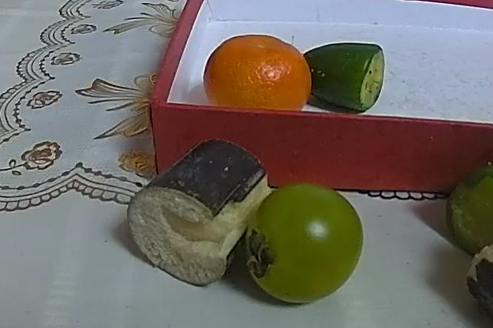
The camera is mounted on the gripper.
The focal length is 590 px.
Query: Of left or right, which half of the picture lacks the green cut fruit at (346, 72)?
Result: left
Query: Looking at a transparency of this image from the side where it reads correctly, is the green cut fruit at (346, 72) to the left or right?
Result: right
